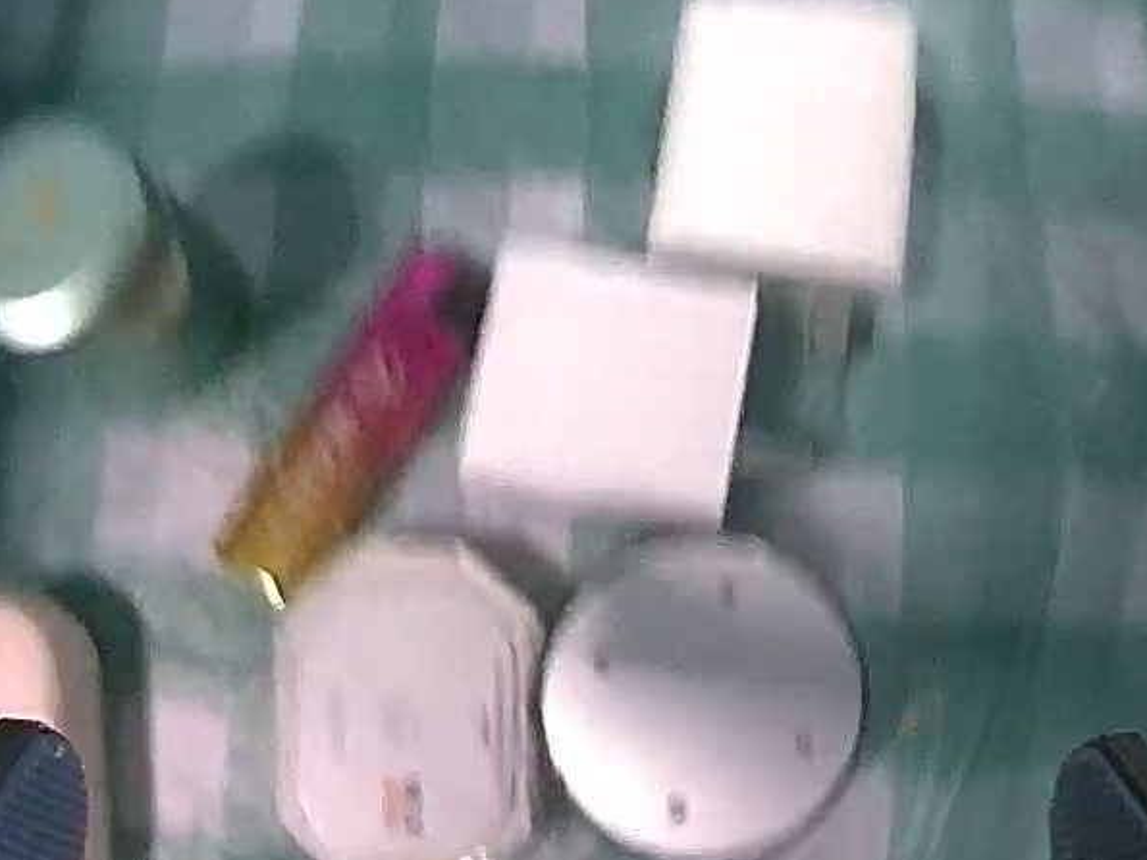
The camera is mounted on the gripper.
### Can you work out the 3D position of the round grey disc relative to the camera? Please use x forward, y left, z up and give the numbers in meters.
(0.202, -0.024, -0.047)

